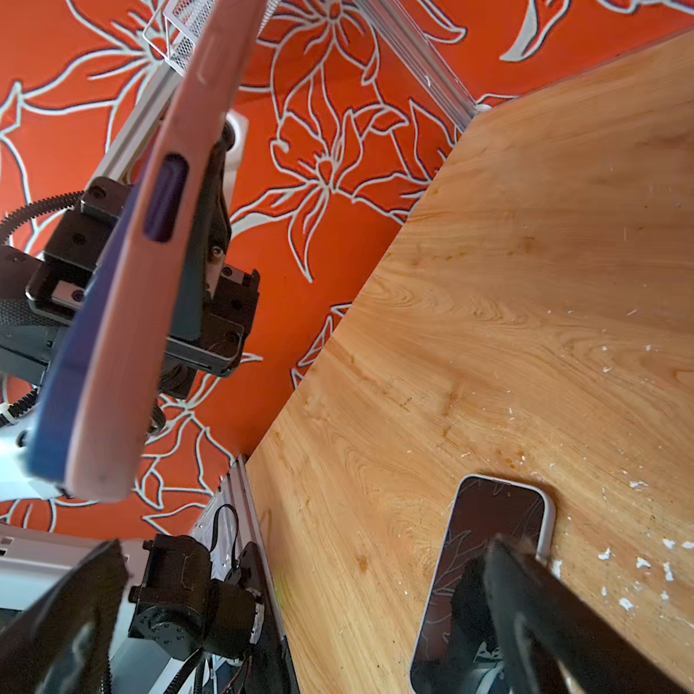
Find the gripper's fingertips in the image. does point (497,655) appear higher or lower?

lower

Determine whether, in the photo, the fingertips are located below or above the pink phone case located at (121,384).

below

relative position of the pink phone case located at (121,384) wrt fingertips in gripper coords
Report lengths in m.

left 0.029 / up 0.053 / back 0.008

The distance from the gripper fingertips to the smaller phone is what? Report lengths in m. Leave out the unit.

0.248

